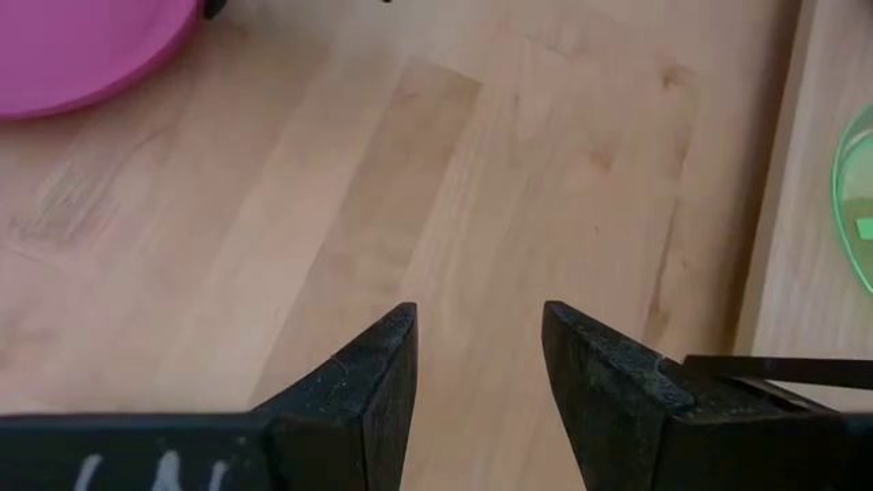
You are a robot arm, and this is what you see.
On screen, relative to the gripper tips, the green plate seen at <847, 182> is higher.
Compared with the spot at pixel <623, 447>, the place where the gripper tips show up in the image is higher.
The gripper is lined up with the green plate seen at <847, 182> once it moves 217 mm right and 8 mm up.
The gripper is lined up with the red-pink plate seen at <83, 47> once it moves 202 mm left and 78 mm up.
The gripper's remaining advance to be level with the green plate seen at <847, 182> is 147 mm.
